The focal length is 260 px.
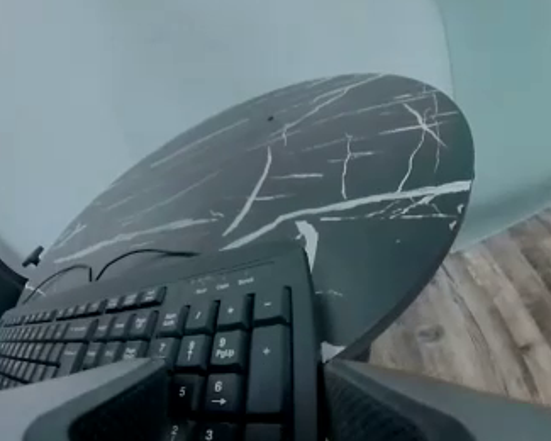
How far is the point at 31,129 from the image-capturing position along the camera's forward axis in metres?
0.71

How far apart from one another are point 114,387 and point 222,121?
639 millimetres

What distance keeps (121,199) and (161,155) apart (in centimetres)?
19.6

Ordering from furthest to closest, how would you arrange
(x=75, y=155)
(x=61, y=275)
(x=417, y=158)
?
(x=75, y=155)
(x=61, y=275)
(x=417, y=158)

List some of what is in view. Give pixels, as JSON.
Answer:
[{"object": "keyboard", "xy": [224, 351]}]

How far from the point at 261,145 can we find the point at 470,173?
0.27 metres

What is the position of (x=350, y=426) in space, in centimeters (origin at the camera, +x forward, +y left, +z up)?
(6.5, -2.5, -6.3)

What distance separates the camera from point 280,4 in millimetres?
588

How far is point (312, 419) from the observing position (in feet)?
0.24

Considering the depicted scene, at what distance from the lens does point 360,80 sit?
46.0 cm

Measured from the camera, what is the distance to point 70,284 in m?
0.28

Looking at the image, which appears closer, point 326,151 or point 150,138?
point 326,151

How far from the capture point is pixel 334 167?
0.816 feet

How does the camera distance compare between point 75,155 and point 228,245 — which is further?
point 75,155

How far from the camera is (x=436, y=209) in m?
0.16

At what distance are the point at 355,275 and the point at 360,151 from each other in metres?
0.15

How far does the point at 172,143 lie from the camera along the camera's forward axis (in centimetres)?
68.6

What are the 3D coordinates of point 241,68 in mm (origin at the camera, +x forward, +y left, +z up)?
(686, 88, 441)
